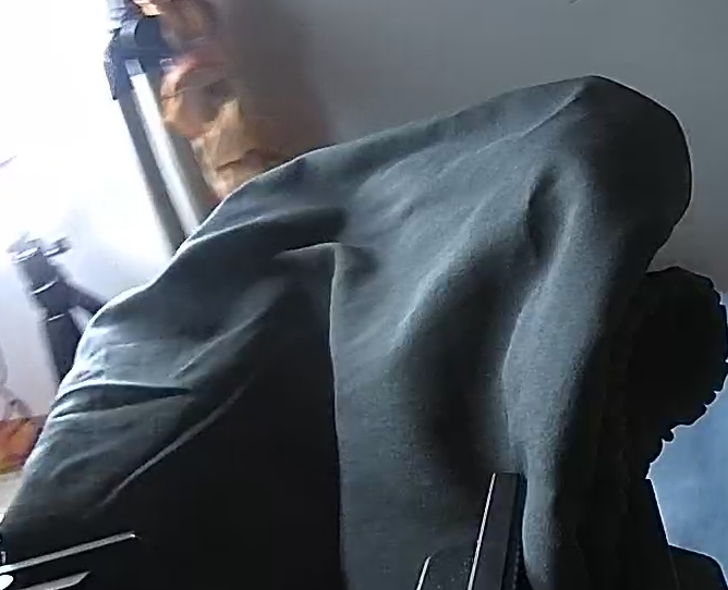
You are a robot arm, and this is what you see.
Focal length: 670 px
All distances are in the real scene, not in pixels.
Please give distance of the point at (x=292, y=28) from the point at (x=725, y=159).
26.2 cm
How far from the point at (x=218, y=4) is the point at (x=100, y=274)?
20.9 cm
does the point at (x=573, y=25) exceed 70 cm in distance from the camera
no
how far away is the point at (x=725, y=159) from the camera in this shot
34.8 cm
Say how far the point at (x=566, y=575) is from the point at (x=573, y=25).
31.0 cm
